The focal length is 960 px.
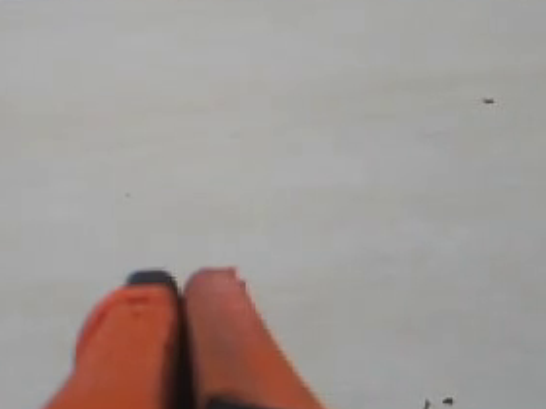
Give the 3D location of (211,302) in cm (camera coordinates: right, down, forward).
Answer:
(-0.7, 1.1, 10.7)

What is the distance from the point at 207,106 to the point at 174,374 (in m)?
0.459

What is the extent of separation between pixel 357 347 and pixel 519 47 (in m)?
0.305

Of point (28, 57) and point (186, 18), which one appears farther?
point (186, 18)

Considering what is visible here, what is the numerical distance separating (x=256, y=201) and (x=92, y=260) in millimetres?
89

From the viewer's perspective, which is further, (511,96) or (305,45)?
(305,45)

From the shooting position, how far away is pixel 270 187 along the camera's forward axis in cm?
48.5

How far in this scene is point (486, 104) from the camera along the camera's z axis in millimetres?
566

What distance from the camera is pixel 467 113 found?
21.92 inches

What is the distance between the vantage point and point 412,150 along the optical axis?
521 mm

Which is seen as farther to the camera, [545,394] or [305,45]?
[305,45]

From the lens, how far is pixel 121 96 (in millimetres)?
554

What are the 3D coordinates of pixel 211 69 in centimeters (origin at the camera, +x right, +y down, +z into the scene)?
(-3.7, -8.3, 58.8)

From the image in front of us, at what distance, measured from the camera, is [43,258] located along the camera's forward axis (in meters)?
0.431

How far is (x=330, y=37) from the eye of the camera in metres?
0.631

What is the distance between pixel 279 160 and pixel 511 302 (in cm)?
13.9

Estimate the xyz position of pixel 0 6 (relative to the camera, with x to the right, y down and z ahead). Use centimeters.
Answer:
(-19.1, -13.8, 65.2)

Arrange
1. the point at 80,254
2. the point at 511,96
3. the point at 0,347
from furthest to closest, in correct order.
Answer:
the point at 511,96 > the point at 80,254 > the point at 0,347

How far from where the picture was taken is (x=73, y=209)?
0.461 metres

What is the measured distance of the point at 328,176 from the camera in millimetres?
496

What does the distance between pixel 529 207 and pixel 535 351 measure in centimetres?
10.0

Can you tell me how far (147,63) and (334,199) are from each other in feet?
0.575

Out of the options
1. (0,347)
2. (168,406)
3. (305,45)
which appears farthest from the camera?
(305,45)
